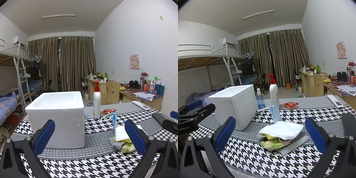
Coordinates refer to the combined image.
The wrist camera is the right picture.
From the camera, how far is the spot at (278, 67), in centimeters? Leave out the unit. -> 361
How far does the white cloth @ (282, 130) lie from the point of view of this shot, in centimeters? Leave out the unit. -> 22
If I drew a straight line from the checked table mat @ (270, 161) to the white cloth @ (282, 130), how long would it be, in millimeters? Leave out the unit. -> 102
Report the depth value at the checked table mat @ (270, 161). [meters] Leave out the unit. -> 0.16
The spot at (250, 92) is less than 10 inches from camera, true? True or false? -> false
